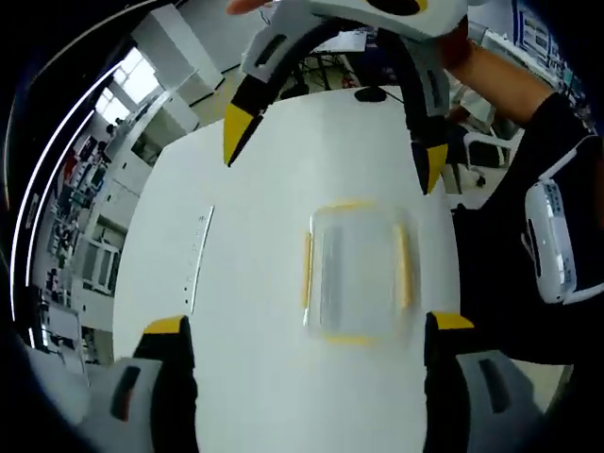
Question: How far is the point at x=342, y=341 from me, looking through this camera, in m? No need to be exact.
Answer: 0.29 m from the camera.

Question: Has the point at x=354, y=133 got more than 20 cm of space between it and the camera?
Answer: yes

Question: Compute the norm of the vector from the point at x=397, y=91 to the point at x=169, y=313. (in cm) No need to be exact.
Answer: Close to 98 cm.

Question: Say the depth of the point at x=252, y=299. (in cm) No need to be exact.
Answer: Depth: 37 cm.

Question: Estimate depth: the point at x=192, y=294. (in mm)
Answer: It's roughly 415 mm from the lens.

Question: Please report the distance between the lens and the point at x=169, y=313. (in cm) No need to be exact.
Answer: It's roughly 41 cm from the lens.

